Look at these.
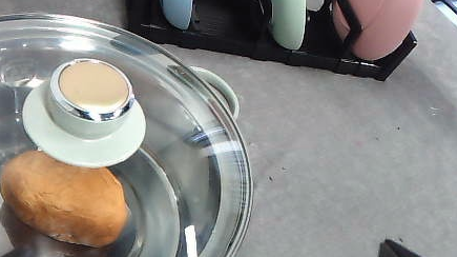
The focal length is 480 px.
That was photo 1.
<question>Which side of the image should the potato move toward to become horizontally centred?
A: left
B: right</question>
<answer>B</answer>
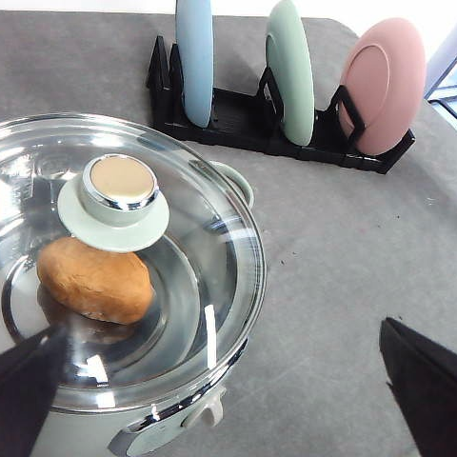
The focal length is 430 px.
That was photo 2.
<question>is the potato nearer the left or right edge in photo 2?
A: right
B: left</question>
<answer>B</answer>
